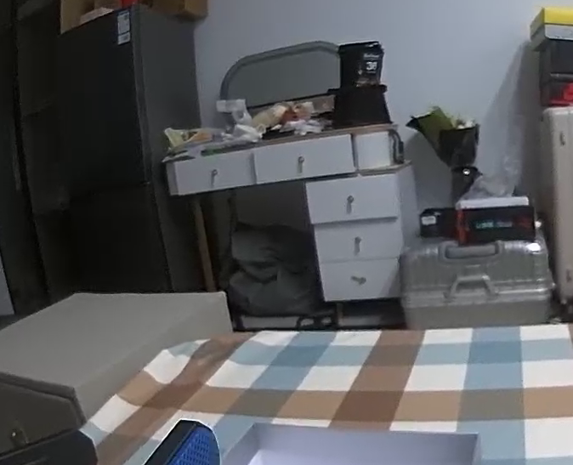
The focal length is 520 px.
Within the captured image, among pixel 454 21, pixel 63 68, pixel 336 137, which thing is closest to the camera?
pixel 336 137

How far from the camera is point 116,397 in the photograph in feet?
2.073

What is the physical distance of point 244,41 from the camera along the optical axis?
8.032ft

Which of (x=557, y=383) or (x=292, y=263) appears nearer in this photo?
(x=557, y=383)

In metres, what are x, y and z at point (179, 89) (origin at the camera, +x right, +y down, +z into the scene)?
(-0.536, -0.671, 2.420)

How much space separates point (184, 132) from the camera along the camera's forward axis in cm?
233.4

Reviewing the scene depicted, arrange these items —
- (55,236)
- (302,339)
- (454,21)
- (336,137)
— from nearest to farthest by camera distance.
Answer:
1. (302,339)
2. (336,137)
3. (454,21)
4. (55,236)

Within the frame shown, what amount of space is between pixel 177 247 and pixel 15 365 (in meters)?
1.633

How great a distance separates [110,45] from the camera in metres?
2.152

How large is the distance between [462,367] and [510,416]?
12.4 centimetres

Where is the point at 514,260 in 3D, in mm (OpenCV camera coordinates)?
(687, 82, 1478)

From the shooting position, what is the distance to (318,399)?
1.843ft

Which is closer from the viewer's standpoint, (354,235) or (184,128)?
(354,235)

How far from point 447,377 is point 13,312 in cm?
300.6

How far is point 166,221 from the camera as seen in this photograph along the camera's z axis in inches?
89.46

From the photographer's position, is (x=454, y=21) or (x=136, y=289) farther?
(x=136, y=289)

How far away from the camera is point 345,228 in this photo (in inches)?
76.60

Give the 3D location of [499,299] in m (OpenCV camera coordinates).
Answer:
(0.650, 0.206, 1.506)

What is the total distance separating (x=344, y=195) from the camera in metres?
1.913

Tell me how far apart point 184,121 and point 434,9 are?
1244mm

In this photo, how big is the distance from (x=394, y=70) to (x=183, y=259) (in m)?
1.246

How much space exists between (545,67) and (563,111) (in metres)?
0.325

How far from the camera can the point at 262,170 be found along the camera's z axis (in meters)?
2.002
